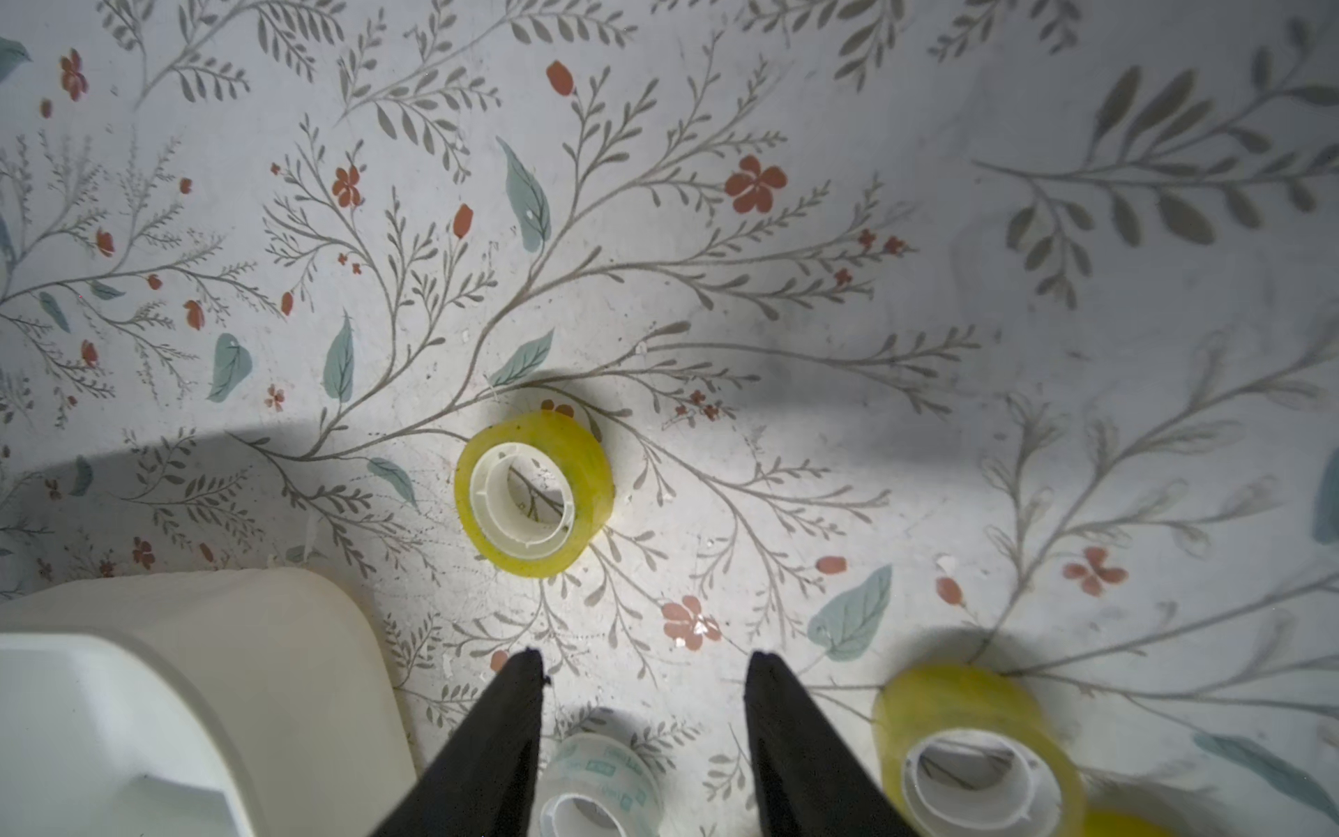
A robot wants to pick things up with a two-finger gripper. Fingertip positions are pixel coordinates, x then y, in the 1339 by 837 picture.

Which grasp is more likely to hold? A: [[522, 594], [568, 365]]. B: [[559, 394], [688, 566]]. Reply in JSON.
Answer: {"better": "A", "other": "slips"}

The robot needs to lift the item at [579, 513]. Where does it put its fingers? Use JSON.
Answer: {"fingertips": [[484, 393], [602, 578]]}

